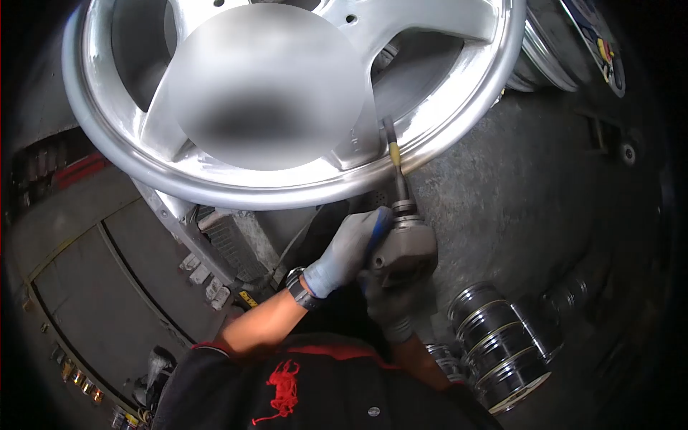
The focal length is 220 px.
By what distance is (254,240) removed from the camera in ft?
4.032

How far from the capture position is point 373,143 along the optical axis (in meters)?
0.257

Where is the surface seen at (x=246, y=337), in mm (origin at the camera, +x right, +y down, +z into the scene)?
(-132, 169, 261)

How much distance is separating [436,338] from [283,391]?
1739mm

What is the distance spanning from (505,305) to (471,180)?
3.107 ft

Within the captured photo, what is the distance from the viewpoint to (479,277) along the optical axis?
50.13 inches

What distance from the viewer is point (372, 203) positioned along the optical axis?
110.8 centimetres

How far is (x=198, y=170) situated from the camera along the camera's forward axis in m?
0.230

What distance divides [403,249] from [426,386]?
247 millimetres

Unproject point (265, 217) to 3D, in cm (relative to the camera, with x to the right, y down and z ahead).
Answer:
(-40.9, -1.3, 117.9)

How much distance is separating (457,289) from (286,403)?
149.4 centimetres

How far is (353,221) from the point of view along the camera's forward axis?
278mm

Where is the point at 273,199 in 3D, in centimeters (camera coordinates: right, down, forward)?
(-8.4, -2.6, 27.3)

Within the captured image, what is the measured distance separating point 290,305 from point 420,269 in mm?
178

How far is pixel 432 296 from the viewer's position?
132.7cm

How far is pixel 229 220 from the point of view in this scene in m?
1.193

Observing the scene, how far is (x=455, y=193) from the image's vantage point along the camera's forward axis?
42.85 inches
